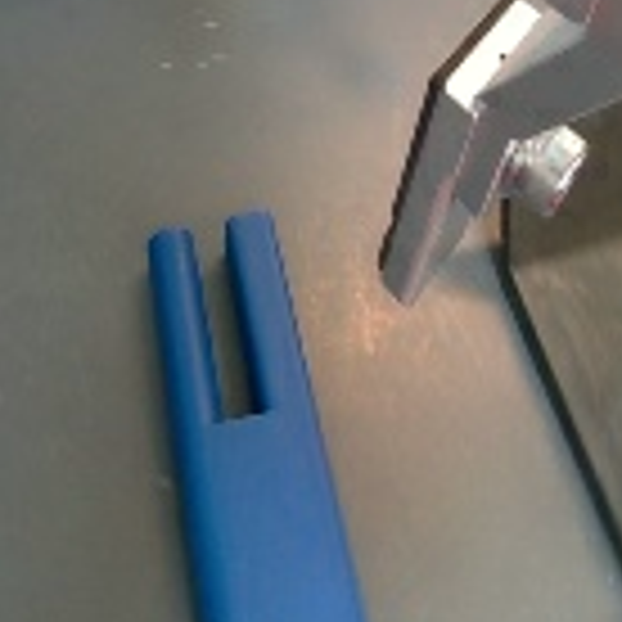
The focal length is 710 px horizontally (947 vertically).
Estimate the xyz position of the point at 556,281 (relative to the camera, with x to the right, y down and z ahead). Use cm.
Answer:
(7.7, -0.8, 23.8)

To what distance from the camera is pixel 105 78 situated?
0.248m

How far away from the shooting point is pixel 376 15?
284 mm

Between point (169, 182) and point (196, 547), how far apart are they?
0.318ft

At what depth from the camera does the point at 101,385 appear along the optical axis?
0.666 feet

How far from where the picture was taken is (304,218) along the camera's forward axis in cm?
23.9

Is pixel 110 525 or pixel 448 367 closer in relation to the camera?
pixel 110 525

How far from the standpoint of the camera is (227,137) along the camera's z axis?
0.811 feet

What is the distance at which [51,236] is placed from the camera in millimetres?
219

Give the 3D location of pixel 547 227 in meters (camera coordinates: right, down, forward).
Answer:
(0.074, -0.021, 0.237)

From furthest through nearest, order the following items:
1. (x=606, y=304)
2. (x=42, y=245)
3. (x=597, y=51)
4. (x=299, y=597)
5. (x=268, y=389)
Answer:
(x=606, y=304), (x=42, y=245), (x=268, y=389), (x=299, y=597), (x=597, y=51)

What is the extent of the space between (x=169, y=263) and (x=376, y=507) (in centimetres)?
7.8

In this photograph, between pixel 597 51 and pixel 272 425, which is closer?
pixel 597 51

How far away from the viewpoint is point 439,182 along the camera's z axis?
11.5 centimetres

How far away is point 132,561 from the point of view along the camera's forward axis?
187 millimetres

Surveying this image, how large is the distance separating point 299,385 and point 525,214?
87mm

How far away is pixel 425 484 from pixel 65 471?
101mm

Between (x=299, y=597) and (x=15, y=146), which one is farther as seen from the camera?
(x=15, y=146)

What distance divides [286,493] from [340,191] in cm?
9.1

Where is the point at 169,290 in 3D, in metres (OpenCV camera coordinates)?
(-0.041, -0.004, 0.204)

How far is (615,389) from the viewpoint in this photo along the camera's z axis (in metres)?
0.226

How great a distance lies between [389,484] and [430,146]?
0.112 metres

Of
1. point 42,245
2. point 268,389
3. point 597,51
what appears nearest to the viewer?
point 597,51
